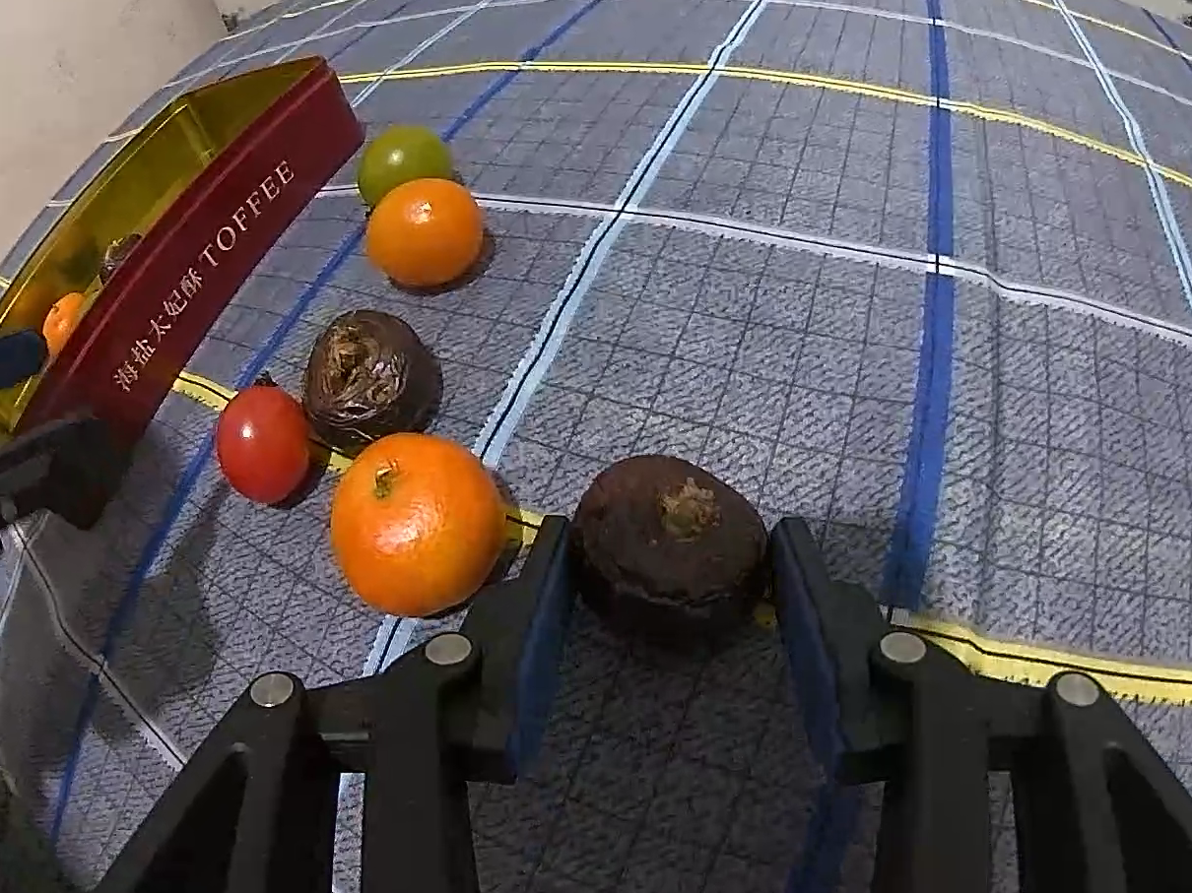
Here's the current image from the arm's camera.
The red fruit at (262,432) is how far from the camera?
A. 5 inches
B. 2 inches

A

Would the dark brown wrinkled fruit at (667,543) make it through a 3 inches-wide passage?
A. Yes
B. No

A

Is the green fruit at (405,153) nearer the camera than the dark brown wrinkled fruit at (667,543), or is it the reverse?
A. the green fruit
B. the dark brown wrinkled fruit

B

